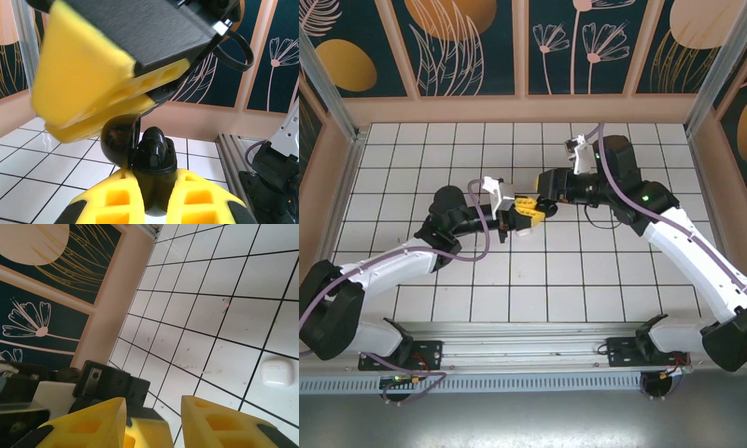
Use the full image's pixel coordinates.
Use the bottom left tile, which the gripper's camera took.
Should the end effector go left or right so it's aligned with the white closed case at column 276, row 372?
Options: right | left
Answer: right
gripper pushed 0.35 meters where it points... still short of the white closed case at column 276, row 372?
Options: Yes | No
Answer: No
